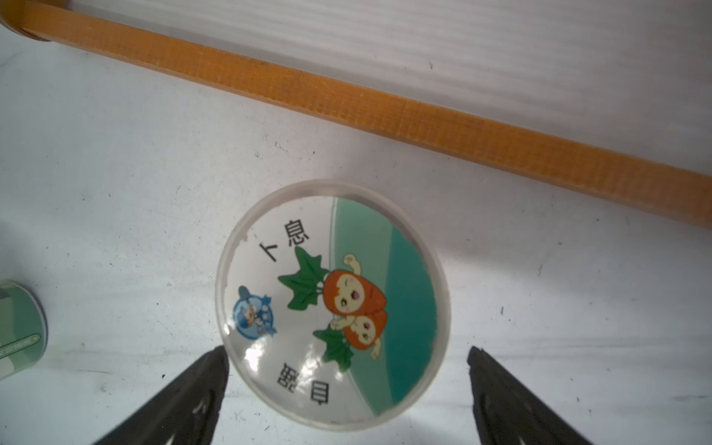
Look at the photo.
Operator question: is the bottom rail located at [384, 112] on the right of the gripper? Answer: yes
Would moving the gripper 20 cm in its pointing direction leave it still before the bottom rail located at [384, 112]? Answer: no
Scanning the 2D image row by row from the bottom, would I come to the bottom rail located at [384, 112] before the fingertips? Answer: no
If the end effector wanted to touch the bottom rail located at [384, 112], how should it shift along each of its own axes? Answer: right 2.1 cm, up 7.7 cm and forward 9.4 cm
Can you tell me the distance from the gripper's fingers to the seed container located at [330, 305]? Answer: 2.7 cm
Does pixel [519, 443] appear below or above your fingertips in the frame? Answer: below
